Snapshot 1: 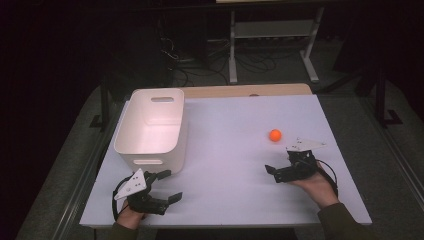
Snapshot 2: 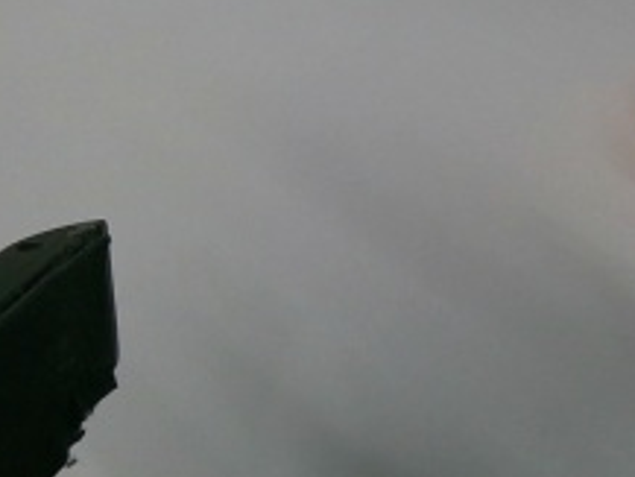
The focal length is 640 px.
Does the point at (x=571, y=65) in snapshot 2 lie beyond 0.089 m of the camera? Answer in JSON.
{"result": true}
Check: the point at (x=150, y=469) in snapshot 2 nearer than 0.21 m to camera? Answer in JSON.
{"result": true}
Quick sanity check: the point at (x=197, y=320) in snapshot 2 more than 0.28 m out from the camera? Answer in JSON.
{"result": false}
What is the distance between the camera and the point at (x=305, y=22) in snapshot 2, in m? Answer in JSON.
{"result_m": 0.215}
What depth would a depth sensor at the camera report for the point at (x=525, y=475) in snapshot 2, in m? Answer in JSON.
{"result_m": 0.135}
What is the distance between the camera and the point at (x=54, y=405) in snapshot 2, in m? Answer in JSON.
{"result_m": 0.065}
